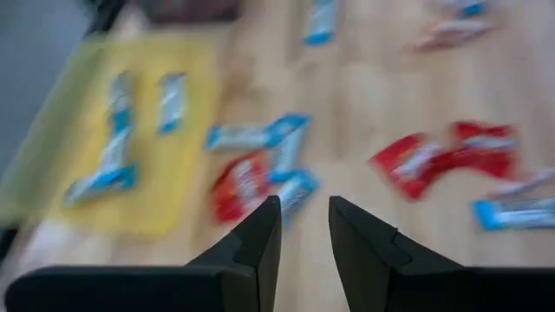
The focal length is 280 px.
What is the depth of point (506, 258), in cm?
28.5
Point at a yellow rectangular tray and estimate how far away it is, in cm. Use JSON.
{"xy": [58, 156], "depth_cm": 37.4}
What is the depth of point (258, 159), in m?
0.355
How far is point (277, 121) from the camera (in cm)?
37.5
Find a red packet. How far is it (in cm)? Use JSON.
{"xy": [241, 185], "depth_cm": 33.7}
